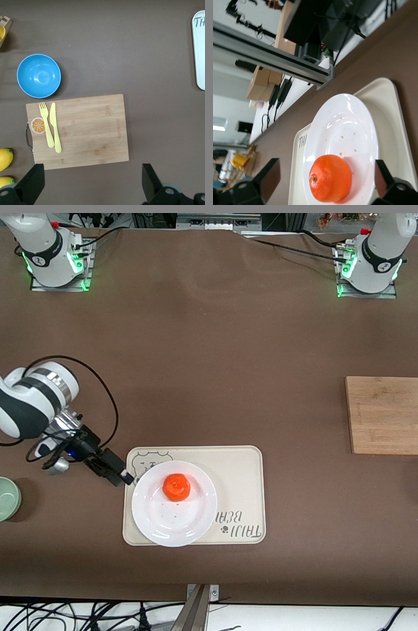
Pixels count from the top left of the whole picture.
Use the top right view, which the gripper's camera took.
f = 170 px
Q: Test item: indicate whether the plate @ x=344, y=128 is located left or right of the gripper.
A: right
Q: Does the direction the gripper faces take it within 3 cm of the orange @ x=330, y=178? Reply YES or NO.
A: NO
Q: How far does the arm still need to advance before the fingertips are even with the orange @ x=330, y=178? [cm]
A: 8.4
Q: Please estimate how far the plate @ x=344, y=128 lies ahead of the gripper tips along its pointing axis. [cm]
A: 16.8
